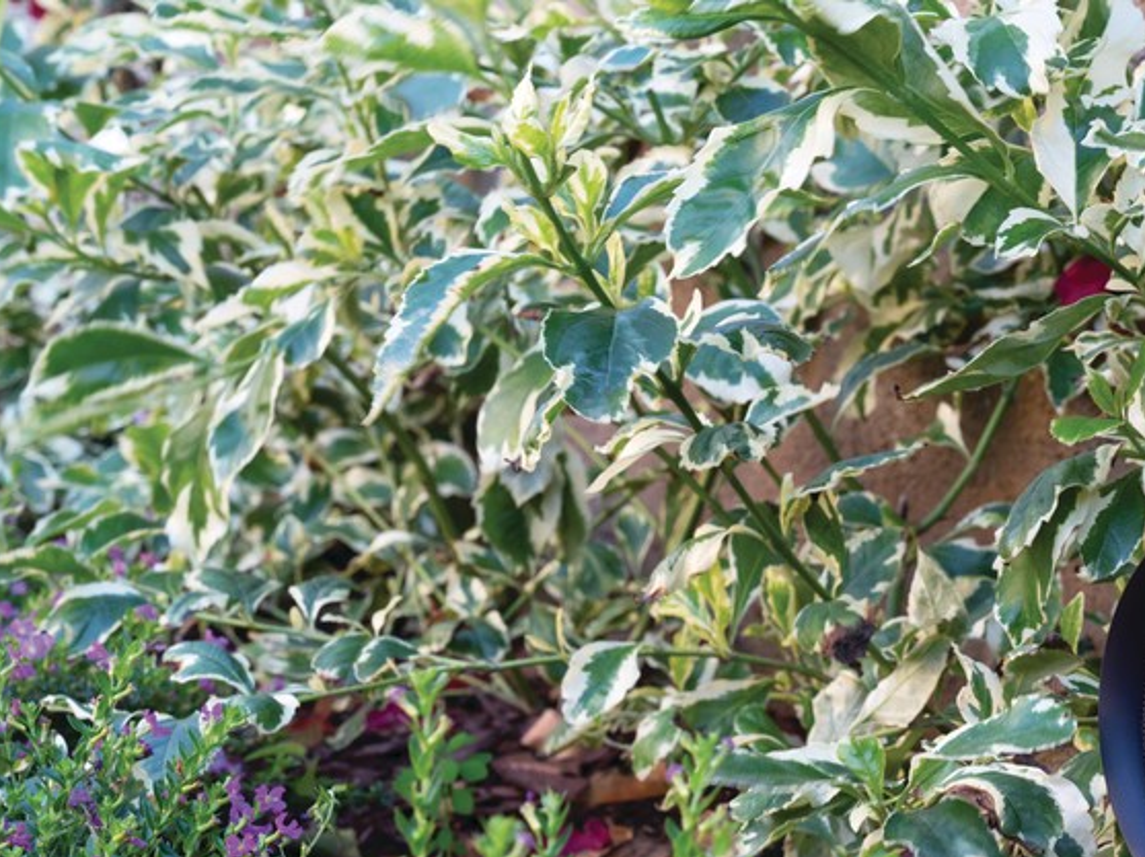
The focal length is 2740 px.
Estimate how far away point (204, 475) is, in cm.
134.0
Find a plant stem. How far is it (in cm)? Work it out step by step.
Location: (973, 457)
Endpoints: (924, 533), (1020, 379)
Size in the image = √((1020 - 924)² + (533 - 379)²) = 181 px
Actual size ≈ 8.2 cm
Depth = focal length × actual size / size in the image = 2740 × 8.2 / 181 = 124.1 cm
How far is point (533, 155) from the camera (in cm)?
107.4
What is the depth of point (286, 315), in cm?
130.8
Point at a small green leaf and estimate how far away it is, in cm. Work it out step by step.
Location: (1016, 350)
Endpoints: (909, 397), (1111, 296)
Size in the image = √((1111 - 909)² + (397 - 296)²) = 226 px
Actual size ≈ 8.9 cm
Depth = focal length × actual size / size in the image = 2740 × 8.9 / 226 = 107.9 cm
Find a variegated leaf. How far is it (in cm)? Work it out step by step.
Location: (745, 177)
Endpoints: (671, 251), (839, 93)
Size in the image = √((839 - 671)² + (251 - 93)²) = 231 px
Actual size ≈ 8.9 cm
Depth = focal length × actual size / size in the image = 2740 × 8.9 / 231 = 105.6 cm
